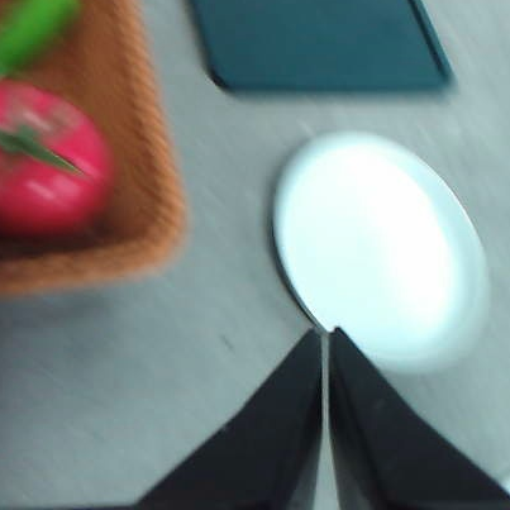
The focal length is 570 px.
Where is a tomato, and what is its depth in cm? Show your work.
Location: (8, 192)
Edge pixels: (17, 82), (17, 236)
Size in the image = 236 - 82 = 154 px
Real size ≈ 7.5 cm
Depth = focal length * real size / size in the image = 570 * 7.5 / 154 = 27.8 cm
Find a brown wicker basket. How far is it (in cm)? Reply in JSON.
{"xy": [98, 67], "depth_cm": 35.8}
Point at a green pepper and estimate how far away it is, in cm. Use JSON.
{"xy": [44, 6], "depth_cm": 35.0}
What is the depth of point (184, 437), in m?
0.33
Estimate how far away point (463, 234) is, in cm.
49.2
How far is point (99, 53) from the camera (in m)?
0.36
